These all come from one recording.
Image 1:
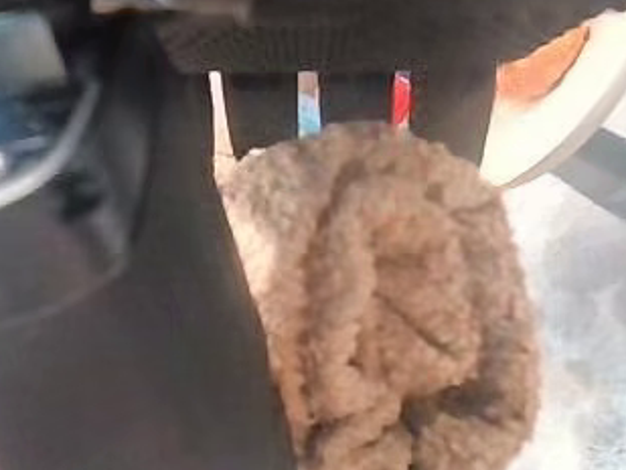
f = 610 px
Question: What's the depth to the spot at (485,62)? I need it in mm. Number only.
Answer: 71

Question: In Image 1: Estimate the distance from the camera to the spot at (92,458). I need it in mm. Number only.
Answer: 68

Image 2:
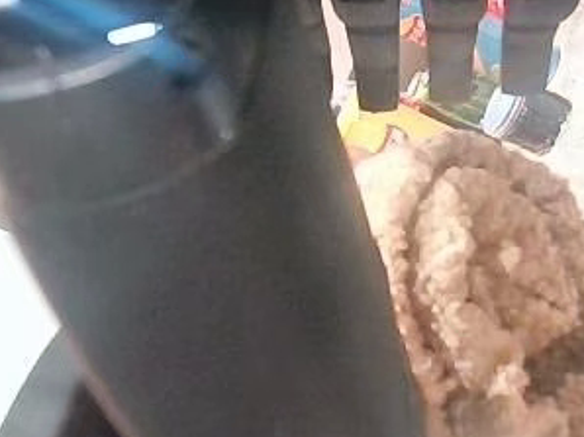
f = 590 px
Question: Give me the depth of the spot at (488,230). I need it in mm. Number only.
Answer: 97

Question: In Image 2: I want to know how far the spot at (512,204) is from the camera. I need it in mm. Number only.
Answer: 99

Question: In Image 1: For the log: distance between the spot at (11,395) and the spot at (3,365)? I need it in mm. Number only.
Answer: 4

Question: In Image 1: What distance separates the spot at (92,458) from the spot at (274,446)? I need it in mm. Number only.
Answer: 22

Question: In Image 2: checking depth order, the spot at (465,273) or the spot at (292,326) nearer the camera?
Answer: spot at (292,326)

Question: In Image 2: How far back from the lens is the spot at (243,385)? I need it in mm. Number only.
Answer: 78

